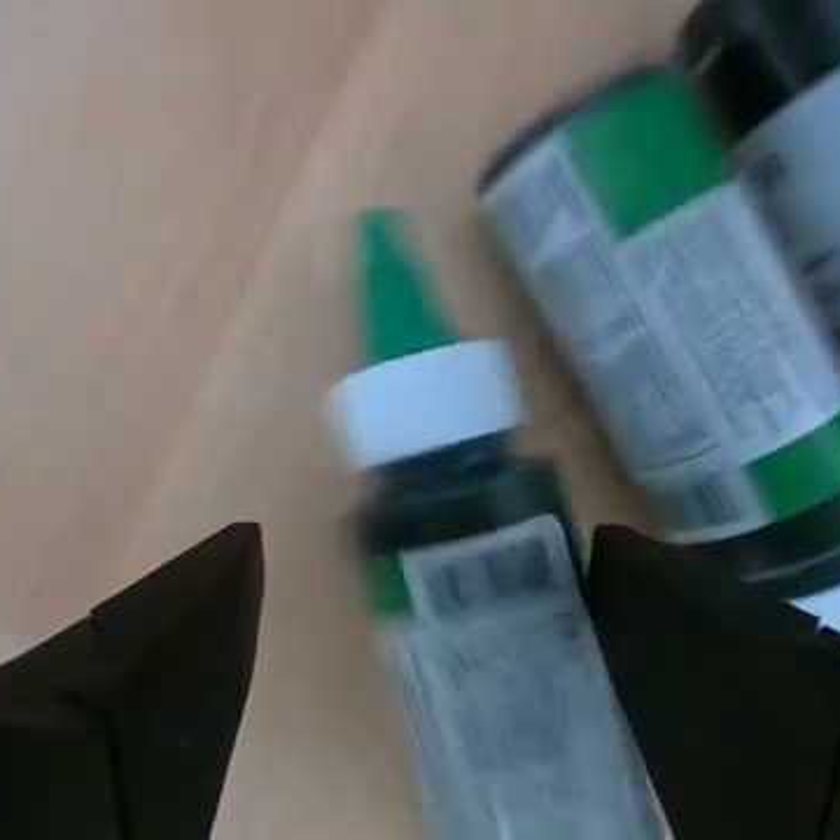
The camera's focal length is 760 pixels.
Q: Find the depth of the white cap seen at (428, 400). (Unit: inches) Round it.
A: roughly 4 inches
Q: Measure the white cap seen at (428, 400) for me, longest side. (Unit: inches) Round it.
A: roughly 1 inch
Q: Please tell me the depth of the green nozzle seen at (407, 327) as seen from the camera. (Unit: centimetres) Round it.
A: roughly 12 centimetres
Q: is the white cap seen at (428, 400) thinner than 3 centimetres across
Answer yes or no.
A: yes
